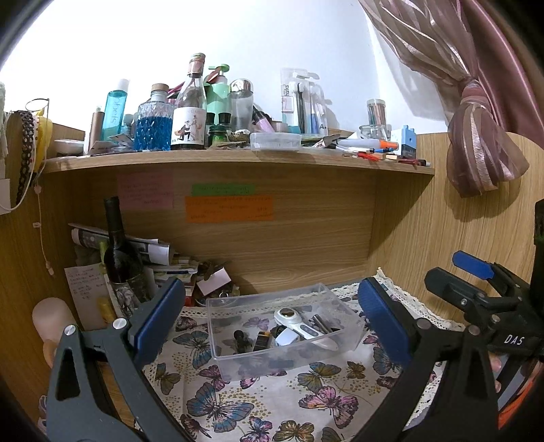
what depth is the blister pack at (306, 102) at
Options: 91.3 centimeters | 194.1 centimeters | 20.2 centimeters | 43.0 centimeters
43.0 centimeters

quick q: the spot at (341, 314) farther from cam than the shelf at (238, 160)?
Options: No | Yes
Yes

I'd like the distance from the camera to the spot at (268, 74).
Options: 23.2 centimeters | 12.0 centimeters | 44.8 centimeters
44.8 centimeters

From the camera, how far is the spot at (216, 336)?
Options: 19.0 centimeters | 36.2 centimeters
36.2 centimeters

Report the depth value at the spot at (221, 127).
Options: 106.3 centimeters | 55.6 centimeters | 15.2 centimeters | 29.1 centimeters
29.1 centimeters

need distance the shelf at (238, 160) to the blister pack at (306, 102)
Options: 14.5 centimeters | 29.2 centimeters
29.2 centimeters

